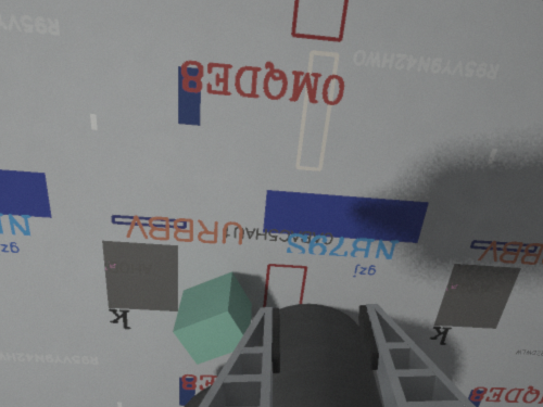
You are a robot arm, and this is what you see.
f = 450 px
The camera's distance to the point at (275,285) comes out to 24.0 cm.
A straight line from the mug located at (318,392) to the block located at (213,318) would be 5.8 cm long.
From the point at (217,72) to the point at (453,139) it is 11.0 cm.
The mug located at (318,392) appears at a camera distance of 19.4 cm.
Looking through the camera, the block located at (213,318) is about 21.0 cm away.
